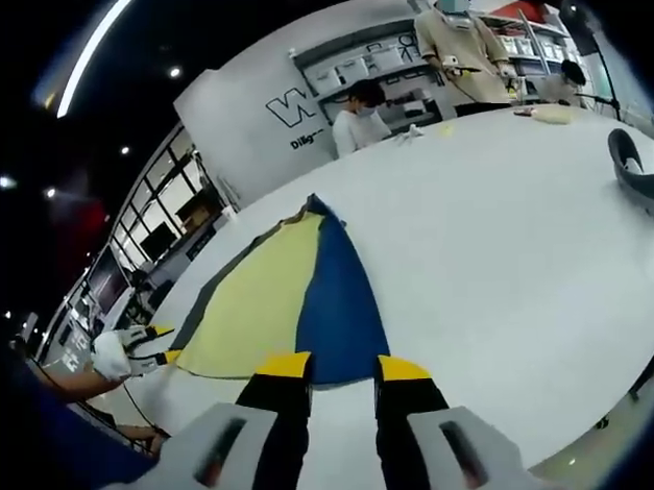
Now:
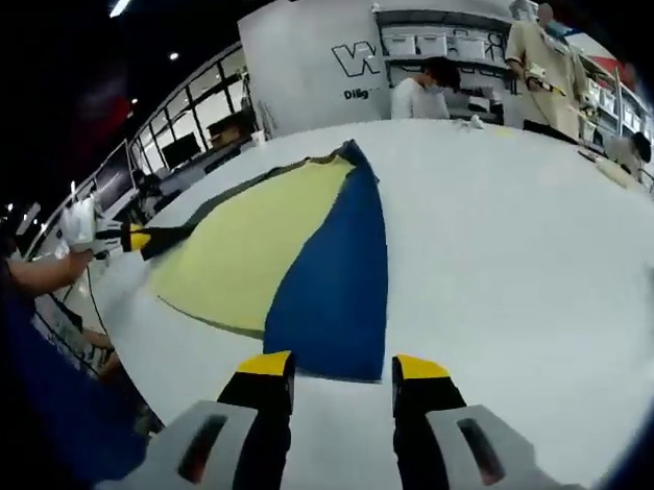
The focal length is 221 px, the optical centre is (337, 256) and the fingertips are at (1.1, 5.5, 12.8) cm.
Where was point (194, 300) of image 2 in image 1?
[224, 366]
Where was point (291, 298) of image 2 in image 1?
[308, 341]
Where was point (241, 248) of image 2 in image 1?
[252, 316]
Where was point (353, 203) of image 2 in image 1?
[331, 252]
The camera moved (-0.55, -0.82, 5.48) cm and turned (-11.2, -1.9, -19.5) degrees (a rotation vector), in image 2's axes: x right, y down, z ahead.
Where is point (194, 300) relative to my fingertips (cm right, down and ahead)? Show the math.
Match in image 1: (224, 366)
Lens distortion: too large to triangulate
Depth ~ 22.1 cm
Right of the camera ~ -17.1 cm
Down from the camera ~ 5.3 cm
From the fingertips = (right, down, depth) - fingertips = (-17.1, 5.3, 22.1) - (1.1, 5.5, 12.8) = (-18.2, -0.2, 9.3) cm
Between the fingers? no
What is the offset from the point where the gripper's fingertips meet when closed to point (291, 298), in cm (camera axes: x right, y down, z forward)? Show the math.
Match in image 1: (308, 341)
Lens distortion: too large to triangulate
Depth ~ 17.1 cm
Right of the camera ~ -3.6 cm
Down from the camera ~ 3.4 cm
From the fingertips = (right, down, depth) - fingertips = (-3.6, 3.4, 17.1) - (1.1, 5.5, 12.8) = (-4.7, -2.1, 4.3) cm
Between the fingers? no
